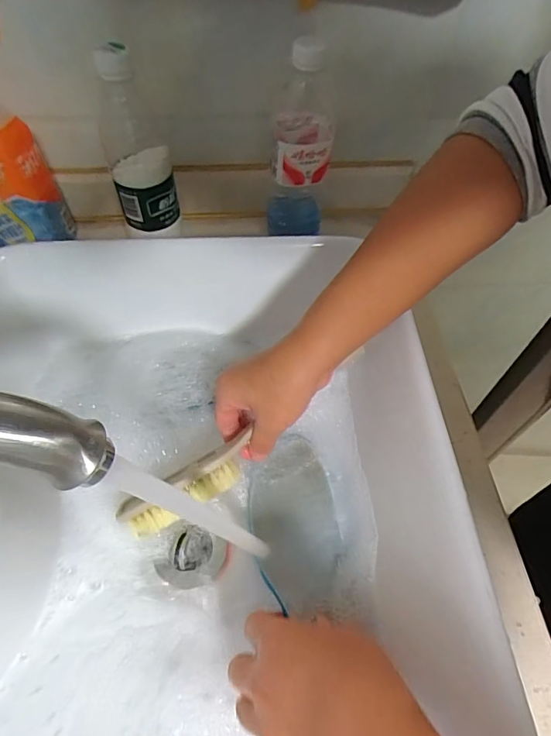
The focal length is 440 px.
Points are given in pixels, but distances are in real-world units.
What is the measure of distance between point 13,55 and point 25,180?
11.5 cm

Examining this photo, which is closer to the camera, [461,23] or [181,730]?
[181,730]

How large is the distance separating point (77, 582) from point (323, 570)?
0.594 ft

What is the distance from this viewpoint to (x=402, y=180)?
1.973 feet

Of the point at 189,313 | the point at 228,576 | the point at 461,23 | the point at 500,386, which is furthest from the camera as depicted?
the point at 500,386

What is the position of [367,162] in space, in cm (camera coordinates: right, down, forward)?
(11.9, -26.5, 57.1)

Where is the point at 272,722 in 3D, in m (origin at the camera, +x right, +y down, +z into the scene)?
(-0.001, 0.177, 0.222)

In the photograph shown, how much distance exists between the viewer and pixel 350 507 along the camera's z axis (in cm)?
35.8

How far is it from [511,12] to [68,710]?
745mm

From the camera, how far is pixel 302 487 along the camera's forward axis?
0.37 meters

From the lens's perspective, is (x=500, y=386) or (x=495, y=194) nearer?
(x=495, y=194)

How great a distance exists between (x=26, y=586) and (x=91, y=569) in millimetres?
43

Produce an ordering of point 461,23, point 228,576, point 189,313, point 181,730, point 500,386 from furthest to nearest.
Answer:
point 500,386, point 461,23, point 189,313, point 228,576, point 181,730

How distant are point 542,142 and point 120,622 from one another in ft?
1.39

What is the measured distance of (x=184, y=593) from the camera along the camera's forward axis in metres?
0.33

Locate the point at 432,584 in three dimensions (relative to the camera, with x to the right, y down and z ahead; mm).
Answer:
(113, 157, 321)

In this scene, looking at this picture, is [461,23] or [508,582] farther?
[461,23]

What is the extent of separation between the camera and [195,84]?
47.8 centimetres

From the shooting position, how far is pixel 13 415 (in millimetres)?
166

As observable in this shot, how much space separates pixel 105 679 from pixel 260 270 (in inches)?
13.14

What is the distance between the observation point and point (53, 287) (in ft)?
1.28

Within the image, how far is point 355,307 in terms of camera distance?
302 mm

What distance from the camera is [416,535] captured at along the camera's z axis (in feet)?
1.13
